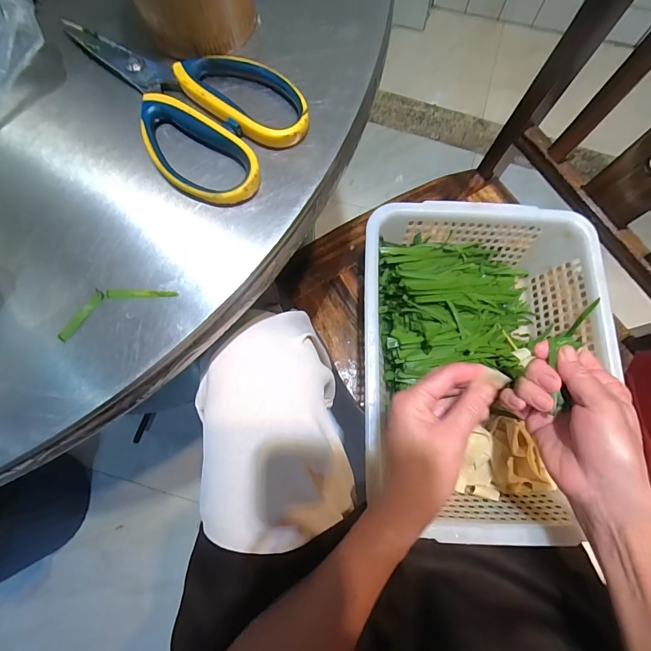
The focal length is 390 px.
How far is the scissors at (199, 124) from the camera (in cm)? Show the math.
Edge pixels: (77, 45), (301, 93)
True span across the line of sight ≈ 15.4 cm
Span in pixels = √((301 - 77)² + (93 - 45)²) = 229 px
Depth = focal length × true span / span in pixels = 390 × 15.4 / 229 = 26.2 cm
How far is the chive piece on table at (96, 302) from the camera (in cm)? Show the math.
Edge pixels: (57, 338), (173, 290)
True span across the line of sight ≈ 7.6 cm
Span in pixels = √((173 - 57)² + (338 - 290)²) = 126 px
Depth = focal length × true span / span in pixels = 390 × 7.6 / 126 = 23.5 cm
